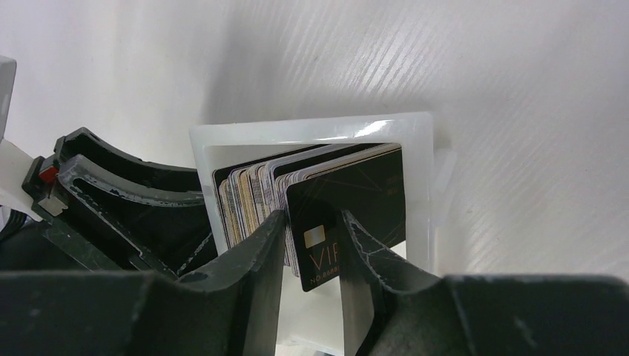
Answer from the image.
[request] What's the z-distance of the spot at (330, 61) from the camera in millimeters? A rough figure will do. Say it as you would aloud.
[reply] One hundred ninety-seven millimetres.
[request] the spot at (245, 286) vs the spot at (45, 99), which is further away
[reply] The spot at (45, 99).
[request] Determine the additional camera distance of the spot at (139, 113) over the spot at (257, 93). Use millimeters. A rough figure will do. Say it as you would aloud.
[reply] Seventy-two millimetres.
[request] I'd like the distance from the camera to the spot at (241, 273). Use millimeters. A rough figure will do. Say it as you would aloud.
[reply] Seventy-seven millimetres.
